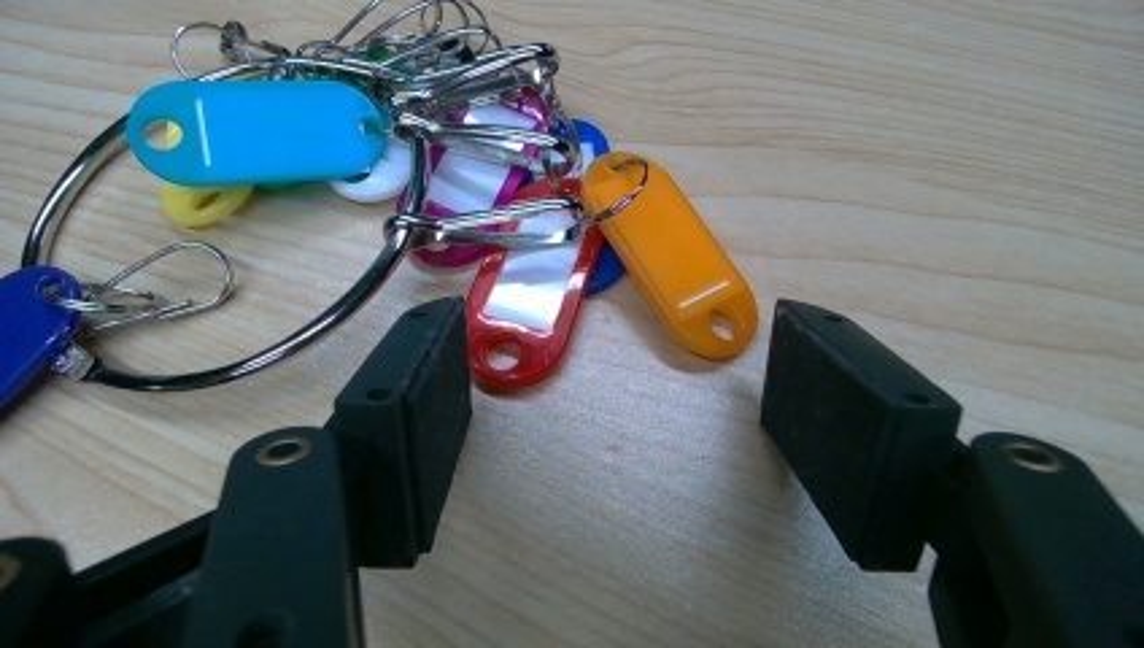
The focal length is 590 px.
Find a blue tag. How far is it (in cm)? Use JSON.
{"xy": [268, 130], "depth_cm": 12.0}
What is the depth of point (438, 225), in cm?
11.4
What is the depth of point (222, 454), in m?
0.11
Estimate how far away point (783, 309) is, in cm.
9.1
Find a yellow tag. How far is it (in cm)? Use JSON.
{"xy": [689, 279], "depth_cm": 11.1}
